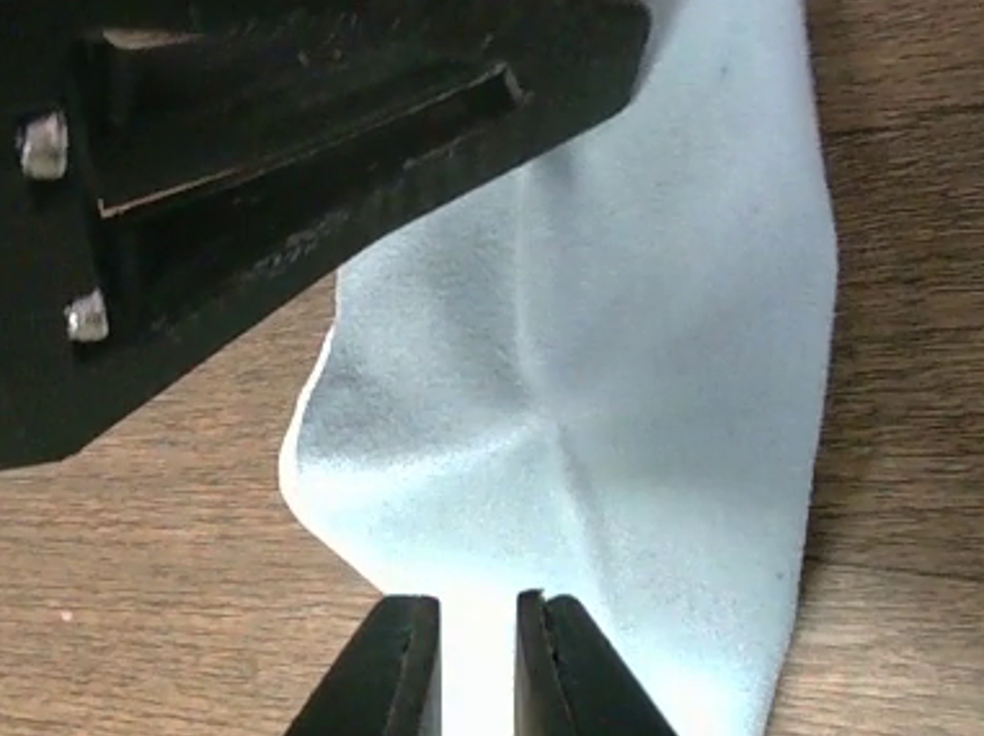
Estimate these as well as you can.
For the TCP to aim directly at the cloth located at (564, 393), the required in-plane correction is 0.011 m right and 0.006 m up.
The remaining forward travel before the fingers are even with the cloth is 0.039 m.
